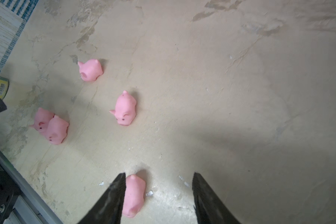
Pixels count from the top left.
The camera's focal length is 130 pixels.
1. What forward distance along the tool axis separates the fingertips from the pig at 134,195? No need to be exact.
3 centimetres
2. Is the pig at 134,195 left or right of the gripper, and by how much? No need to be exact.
3 centimetres left
